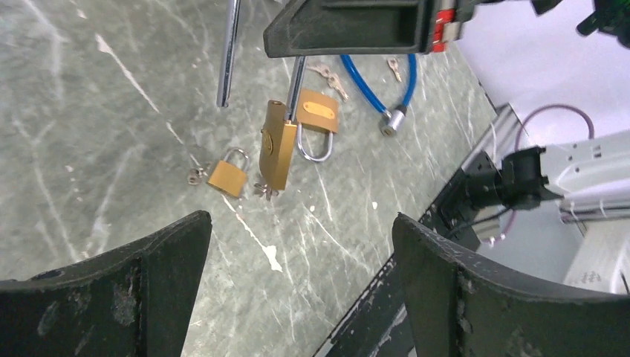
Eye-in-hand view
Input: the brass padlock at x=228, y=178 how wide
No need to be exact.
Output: I'd put it at 4 cm.
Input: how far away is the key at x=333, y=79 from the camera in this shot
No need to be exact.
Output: 48 cm, roughly.
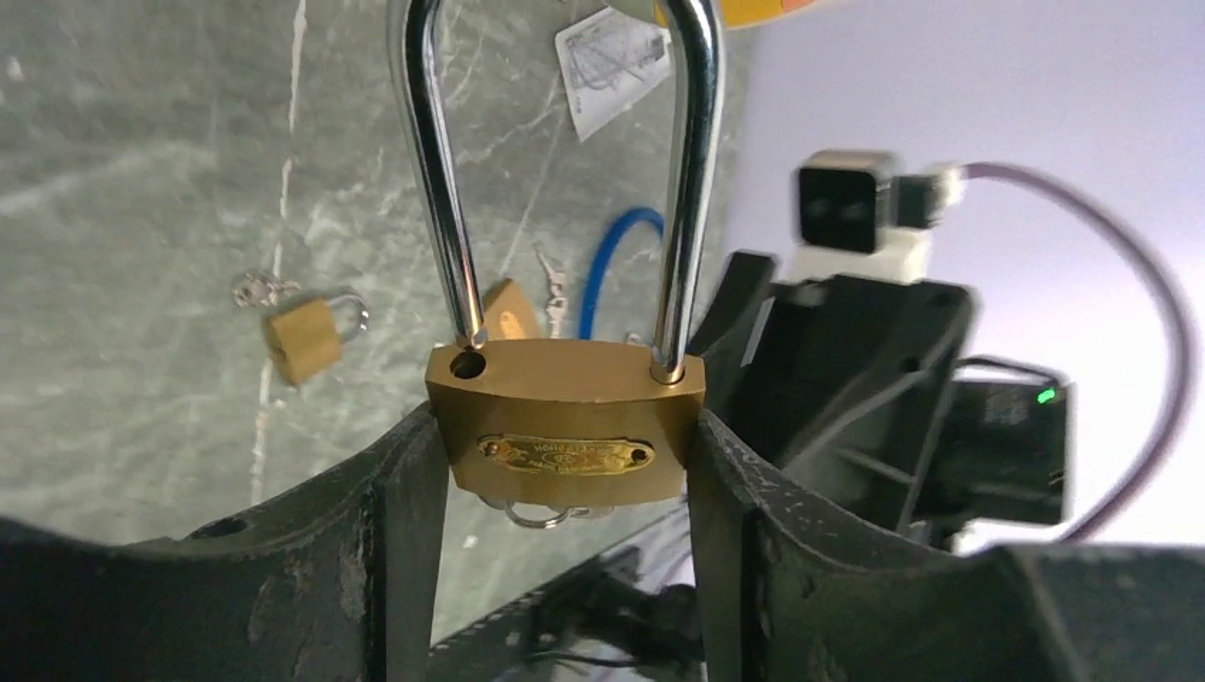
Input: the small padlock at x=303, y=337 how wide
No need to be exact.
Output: I'd put it at 4 cm.
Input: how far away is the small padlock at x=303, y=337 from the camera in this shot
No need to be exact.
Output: 31 cm, roughly.
